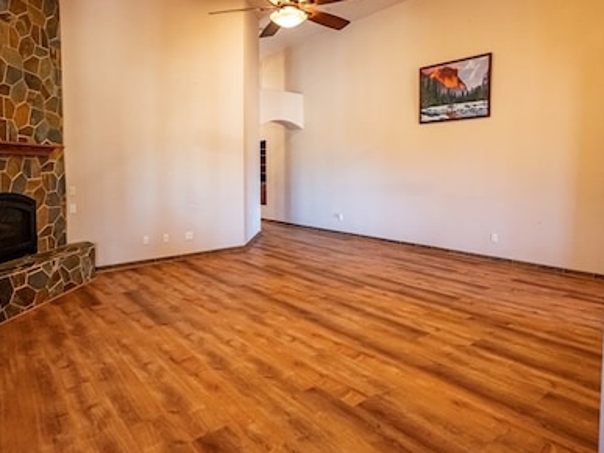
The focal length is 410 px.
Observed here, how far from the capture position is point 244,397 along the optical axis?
2.49 m

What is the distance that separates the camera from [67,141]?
4980 mm

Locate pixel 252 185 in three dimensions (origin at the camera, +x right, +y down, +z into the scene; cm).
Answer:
(-85, -70, 672)

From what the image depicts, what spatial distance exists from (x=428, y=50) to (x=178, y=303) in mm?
5203

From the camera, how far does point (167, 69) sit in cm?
548

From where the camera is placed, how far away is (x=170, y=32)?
5.41m

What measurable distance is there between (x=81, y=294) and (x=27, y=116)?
7.08ft

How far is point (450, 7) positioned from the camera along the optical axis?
19.6 feet

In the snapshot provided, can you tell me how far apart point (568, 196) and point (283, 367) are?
167 inches

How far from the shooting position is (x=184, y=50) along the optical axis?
5.54 m

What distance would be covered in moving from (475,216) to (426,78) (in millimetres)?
2202

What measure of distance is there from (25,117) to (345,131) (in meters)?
5.29

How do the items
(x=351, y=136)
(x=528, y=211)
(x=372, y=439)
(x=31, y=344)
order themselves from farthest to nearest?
(x=351, y=136) → (x=528, y=211) → (x=31, y=344) → (x=372, y=439)

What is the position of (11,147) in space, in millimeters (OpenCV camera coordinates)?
(-3132, -853, 4133)

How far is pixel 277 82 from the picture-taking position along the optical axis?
9269 millimetres

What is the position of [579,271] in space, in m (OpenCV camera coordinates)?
(3.24, 0.49, 5.21)

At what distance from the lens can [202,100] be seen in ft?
19.0

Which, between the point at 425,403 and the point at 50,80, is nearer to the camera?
the point at 425,403

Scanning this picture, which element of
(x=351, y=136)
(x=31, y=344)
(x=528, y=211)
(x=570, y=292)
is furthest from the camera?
(x=351, y=136)

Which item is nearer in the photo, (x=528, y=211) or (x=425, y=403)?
(x=425, y=403)

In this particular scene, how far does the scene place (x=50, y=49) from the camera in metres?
4.69

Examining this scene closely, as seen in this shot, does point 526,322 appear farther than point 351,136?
No

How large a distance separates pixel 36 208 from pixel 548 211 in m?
6.21
